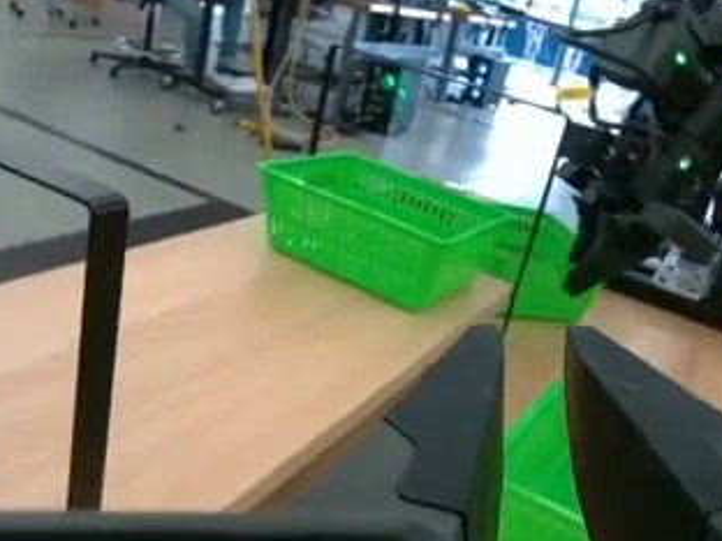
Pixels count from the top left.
Operator: I'm wondering how far point column 89, row 458 is from point column 463, row 211.
(A) 15.8 in
(B) 8.3 in
Robot: (A) 15.8 in
Operator: Need depth of point column 251, row 132 from the camera.
(A) 299.1 in
(B) 166.7 in
(C) 51.8 in
(D) 92.9 in
Robot: (B) 166.7 in
Operator: Compute the norm of the vector from point column 325, row 451 to point column 424, row 338.
(A) 4.7 in
(B) 19.8 in
(C) 9.7 in
Robot: (A) 4.7 in
Operator: Could you estimate how much farther point column 424, row 338 is from the camera than point column 89, row 458?
(A) 10.0 in
(B) 18.0 in
Robot: (A) 10.0 in
Operator: Depth to point column 241, row 285, please.
(A) 13.3 in
(B) 19.2 in
Robot: (B) 19.2 in
Operator: Depth to point column 61, row 451, please.
(A) 12.4 in
(B) 7.6 in
(C) 33.1 in
(D) 20.2 in
Robot: (A) 12.4 in
